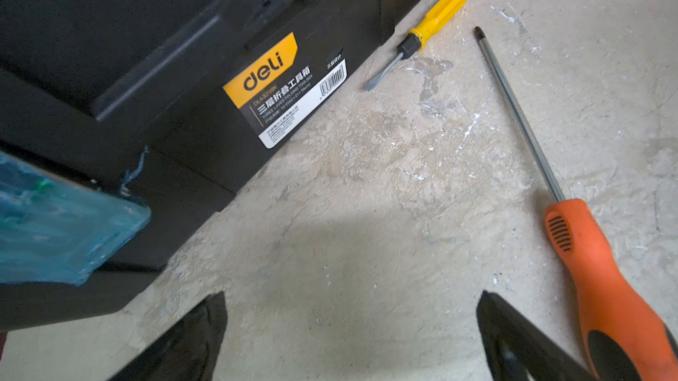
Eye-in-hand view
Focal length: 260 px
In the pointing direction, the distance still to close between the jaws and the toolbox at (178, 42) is 5 centimetres.
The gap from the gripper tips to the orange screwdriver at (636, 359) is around 12 centimetres.
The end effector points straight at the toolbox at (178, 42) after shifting 7 centimetres left and 8 centimetres up.
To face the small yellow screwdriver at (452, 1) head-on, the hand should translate 8 centimetres right and 10 centimetres up.
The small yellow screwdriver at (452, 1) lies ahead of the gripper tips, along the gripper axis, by 20 centimetres.
